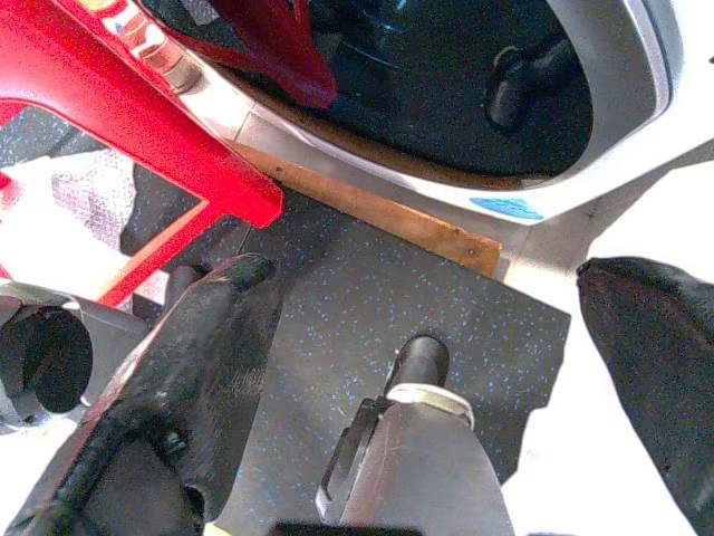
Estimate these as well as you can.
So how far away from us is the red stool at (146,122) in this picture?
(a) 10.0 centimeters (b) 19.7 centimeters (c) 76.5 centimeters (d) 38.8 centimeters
(d) 38.8 centimeters
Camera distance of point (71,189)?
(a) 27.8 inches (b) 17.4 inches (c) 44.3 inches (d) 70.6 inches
(a) 27.8 inches
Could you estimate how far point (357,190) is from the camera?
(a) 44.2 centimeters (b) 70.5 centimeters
(b) 70.5 centimeters
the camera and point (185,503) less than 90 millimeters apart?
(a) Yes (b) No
(a) Yes
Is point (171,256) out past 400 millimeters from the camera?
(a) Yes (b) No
(a) Yes
